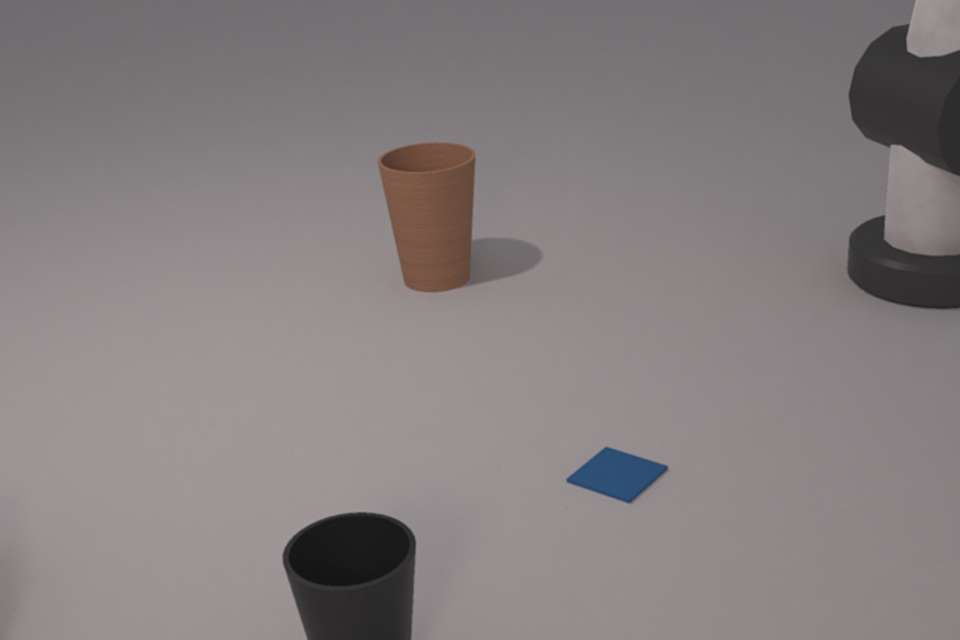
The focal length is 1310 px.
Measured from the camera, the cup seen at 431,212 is 1061 mm away.
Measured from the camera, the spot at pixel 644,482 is 807 mm away.
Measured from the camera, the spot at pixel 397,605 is 625 mm away.
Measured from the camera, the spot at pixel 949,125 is 942 mm away.
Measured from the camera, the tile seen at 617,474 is 817 mm away.
